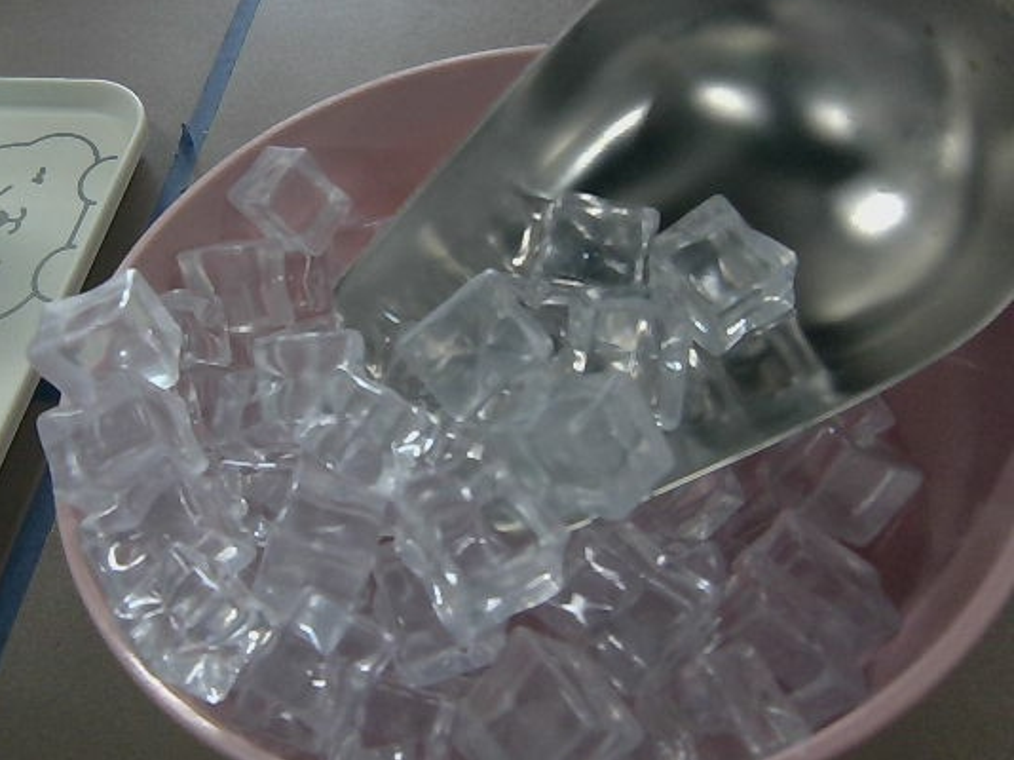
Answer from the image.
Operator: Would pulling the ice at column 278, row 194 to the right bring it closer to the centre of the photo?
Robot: yes
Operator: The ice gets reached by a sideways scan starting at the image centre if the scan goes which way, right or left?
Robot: left
